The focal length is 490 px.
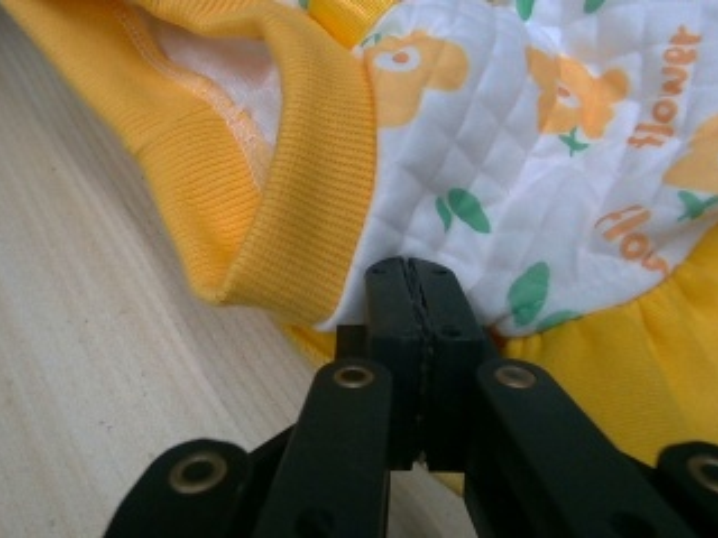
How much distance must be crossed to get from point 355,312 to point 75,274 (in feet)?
0.277

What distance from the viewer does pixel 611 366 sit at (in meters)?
0.089

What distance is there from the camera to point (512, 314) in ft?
0.300

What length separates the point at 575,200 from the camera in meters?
0.093

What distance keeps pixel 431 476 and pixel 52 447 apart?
0.283 feet

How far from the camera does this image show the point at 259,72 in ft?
0.333

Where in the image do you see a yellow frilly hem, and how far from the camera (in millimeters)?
[698, 370], 87 millimeters

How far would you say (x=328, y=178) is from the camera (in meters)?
0.084

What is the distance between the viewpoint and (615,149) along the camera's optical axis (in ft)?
0.318

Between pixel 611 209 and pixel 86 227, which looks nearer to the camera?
pixel 611 209

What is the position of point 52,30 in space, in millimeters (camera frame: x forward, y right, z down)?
(124, -78, -61)

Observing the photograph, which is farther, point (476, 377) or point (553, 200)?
point (553, 200)

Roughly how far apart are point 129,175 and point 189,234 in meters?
0.066

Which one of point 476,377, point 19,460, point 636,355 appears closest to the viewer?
point 476,377

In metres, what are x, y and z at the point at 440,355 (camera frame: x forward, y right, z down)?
(0.071, 0.012, 0.013)

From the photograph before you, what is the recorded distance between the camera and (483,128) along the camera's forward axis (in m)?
0.093

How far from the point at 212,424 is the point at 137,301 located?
3.8 centimetres

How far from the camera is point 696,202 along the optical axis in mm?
88
